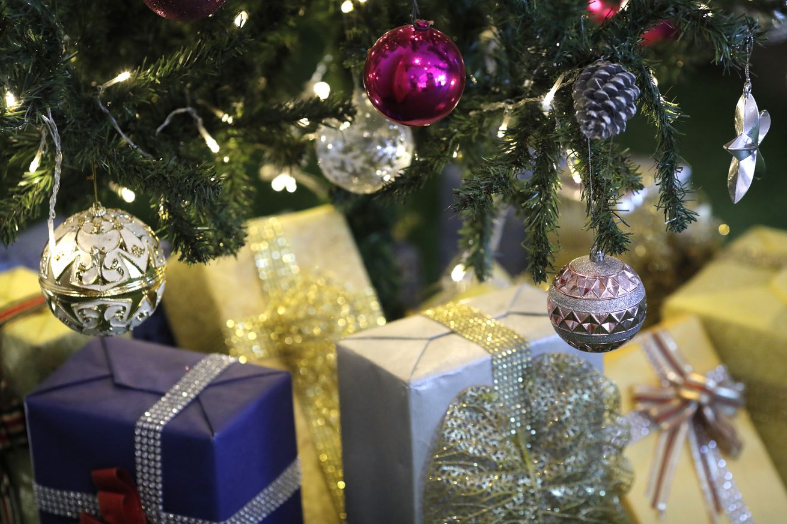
Estimate the distance from the camera to the surface at (744, 418). Give it in cm. Roughly is fine.
87 cm
What's the distance from my viewpoint to the wrapped gift box @ (243, 283)? Give it in cm. Roughly is fine.
87 cm
What distance separates the surface at (190, 185) from the camera? Give it in cm. Roughly is fine.
63 cm
How much more distant than the surface at (598, 97) is the surface at (233, 423)? Give it in cm. Roughly is fine.
11 cm
In the actual world, the surface at (598, 97) is how far from the wrapped gift box @ (243, 283)? Give it in cm. Roughly is fine.
37 cm
Not the pixel distance, the real one: how far is the surface at (233, 423) from the surface at (190, 185)? Give it in cm. Roughly is fine.
15 cm
